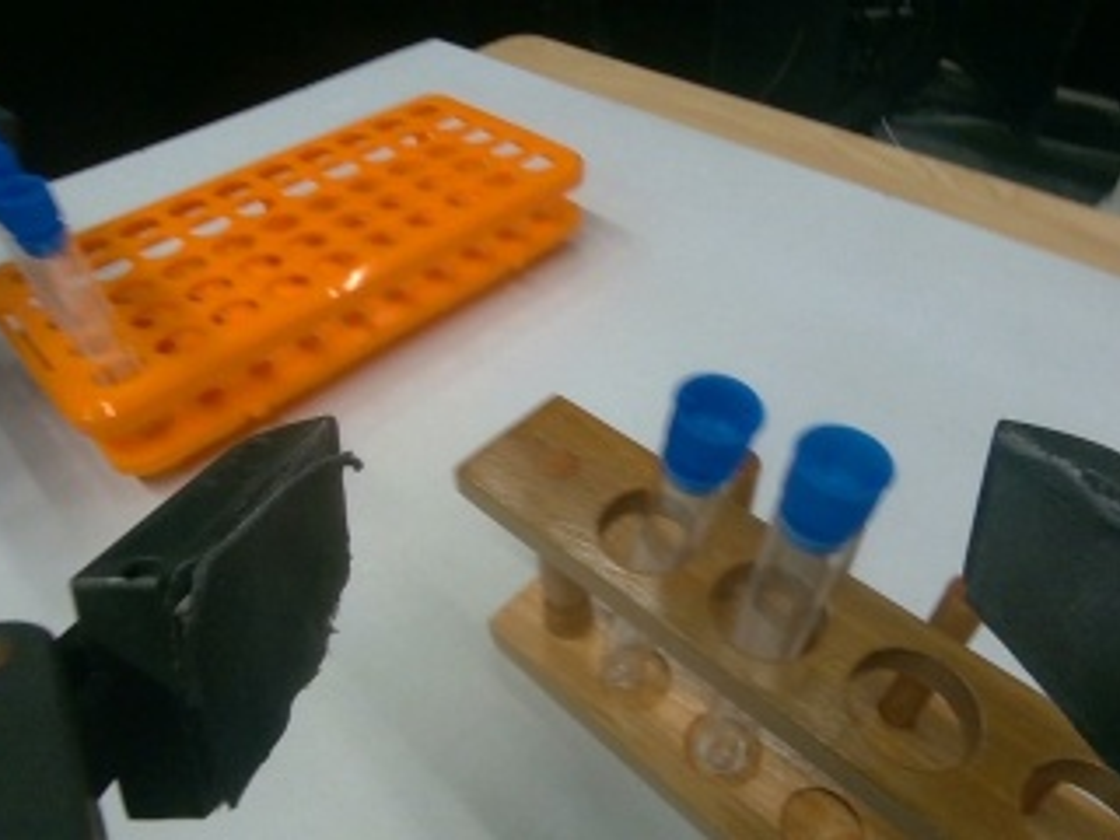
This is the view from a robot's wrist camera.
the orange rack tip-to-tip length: 23.8 centimetres
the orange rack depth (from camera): 31.2 centimetres
